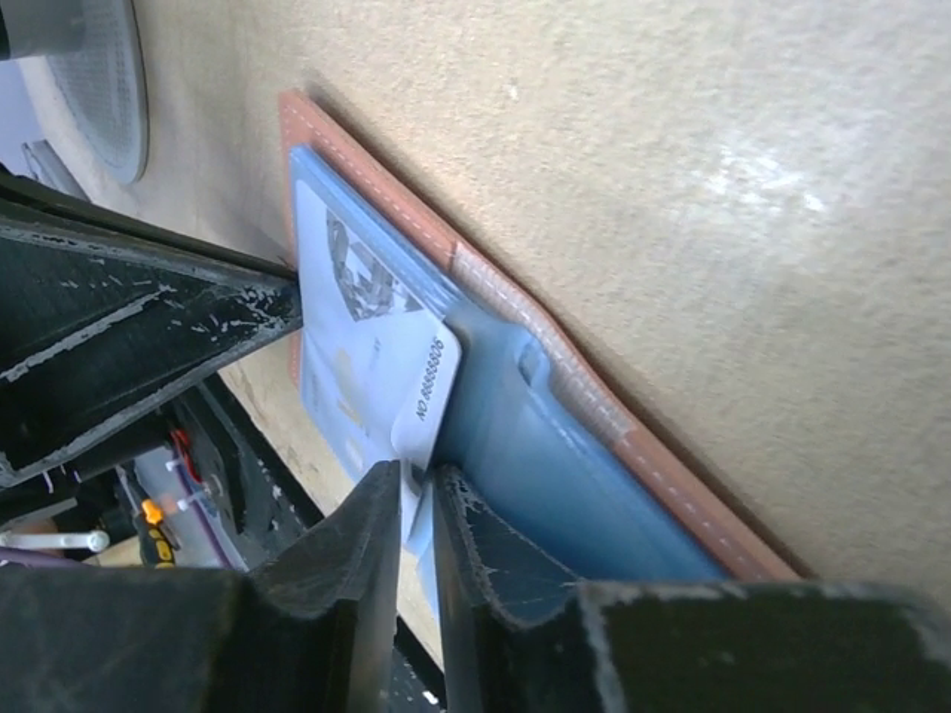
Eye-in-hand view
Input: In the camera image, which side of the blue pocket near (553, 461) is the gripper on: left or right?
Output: left
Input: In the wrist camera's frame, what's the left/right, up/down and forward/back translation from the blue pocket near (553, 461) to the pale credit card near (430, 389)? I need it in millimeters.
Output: left by 21 millimetres, up by 12 millimetres, forward by 17 millimetres
